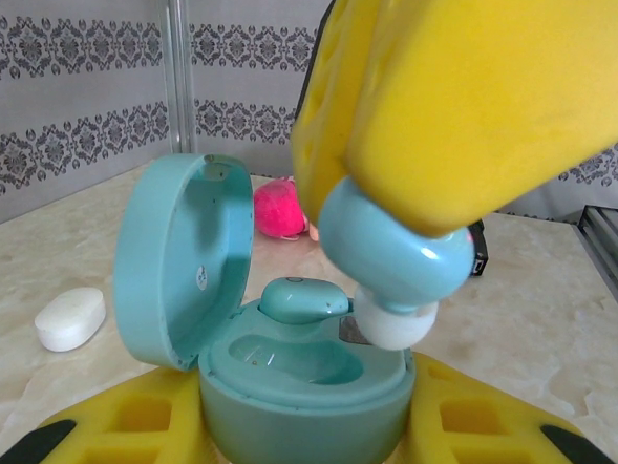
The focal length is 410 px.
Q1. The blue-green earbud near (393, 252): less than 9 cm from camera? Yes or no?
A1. Yes

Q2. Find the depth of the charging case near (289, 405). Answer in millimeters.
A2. 60 mm

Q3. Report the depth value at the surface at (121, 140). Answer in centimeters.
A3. 68.6 cm

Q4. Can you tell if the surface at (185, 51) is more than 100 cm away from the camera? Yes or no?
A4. No

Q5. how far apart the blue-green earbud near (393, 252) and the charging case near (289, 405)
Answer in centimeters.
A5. 2.9 cm

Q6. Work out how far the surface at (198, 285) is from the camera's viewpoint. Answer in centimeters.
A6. 9.1 cm

